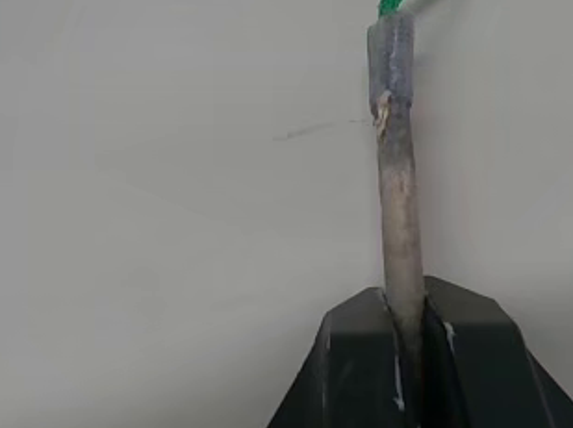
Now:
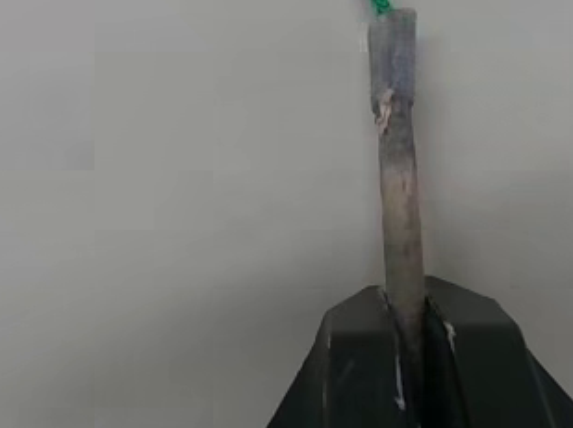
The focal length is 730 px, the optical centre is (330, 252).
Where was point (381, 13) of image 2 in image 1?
moved
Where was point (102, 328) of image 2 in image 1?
out of view
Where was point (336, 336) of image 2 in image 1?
on the gripper
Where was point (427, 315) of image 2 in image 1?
on the gripper
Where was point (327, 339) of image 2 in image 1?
on the gripper
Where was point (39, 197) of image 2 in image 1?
out of view
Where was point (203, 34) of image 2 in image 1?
out of view
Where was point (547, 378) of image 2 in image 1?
on the gripper
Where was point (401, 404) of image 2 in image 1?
on the gripper
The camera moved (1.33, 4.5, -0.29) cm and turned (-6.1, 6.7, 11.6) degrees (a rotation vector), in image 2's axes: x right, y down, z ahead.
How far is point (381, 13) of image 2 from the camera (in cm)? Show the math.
In image 1: it moved, so can't triangulate
Estimated depth ~ 10.1 cm
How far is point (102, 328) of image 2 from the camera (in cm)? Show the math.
In image 1: out of view, so can't triangulate
Estimated depth ~ 9.8 cm
